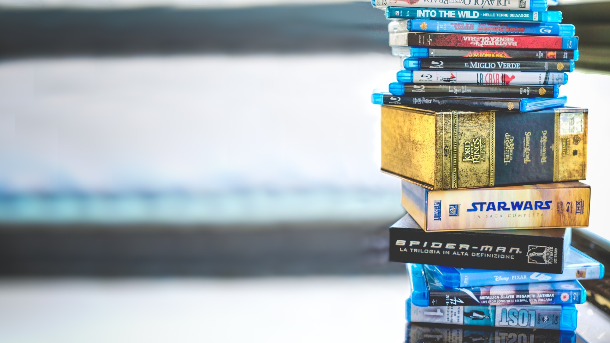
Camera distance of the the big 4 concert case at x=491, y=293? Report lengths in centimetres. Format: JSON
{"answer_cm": 78.9}
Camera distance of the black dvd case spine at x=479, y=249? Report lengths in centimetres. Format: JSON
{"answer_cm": 79.4}
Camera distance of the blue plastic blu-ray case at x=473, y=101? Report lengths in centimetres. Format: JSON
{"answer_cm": 79.6}
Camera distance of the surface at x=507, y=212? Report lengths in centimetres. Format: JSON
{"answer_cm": 79.8}
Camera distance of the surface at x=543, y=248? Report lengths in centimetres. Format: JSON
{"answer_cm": 78.1}
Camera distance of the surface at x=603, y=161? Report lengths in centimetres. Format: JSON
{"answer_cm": 103.0}
